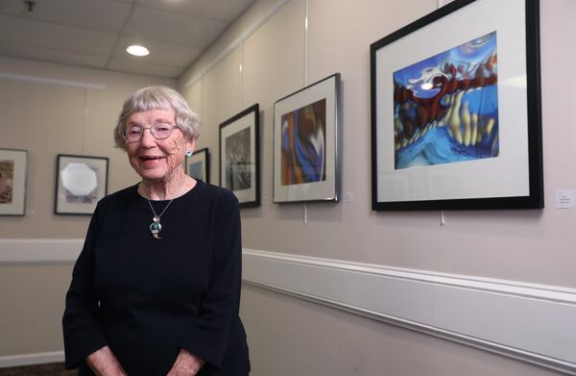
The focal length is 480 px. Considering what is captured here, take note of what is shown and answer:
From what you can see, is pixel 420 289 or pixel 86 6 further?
pixel 86 6

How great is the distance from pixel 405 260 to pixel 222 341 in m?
0.97

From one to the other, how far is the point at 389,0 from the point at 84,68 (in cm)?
409

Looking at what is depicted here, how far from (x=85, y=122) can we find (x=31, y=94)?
59 cm

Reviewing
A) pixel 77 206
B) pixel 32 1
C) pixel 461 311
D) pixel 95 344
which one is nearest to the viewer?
pixel 95 344

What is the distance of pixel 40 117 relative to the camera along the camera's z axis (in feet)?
16.5

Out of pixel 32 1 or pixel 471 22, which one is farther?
pixel 32 1

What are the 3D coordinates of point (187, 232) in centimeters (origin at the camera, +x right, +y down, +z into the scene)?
(-30, 13, 142)

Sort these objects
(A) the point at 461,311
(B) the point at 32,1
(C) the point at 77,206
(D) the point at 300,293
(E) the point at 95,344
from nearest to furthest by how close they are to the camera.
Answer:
(E) the point at 95,344 < (A) the point at 461,311 < (D) the point at 300,293 < (B) the point at 32,1 < (C) the point at 77,206

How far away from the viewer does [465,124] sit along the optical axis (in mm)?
1756

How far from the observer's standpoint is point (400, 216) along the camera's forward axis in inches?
81.8

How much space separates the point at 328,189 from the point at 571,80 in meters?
1.33

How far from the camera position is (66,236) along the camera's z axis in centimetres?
504

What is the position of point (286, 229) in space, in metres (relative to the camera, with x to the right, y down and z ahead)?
(-0.01, 0.27, 3.08)

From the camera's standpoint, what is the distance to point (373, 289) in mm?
2164

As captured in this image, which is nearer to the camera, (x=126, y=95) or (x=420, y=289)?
(x=420, y=289)

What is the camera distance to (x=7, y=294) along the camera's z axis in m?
4.75

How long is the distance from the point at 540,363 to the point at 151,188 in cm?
133

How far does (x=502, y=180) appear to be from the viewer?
63.4 inches

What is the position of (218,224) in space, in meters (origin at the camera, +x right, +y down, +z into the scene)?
(-0.21, 0.11, 1.44)

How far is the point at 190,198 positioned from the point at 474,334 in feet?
3.56

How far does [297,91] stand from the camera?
2920 mm

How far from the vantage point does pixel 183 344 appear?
1.35 meters
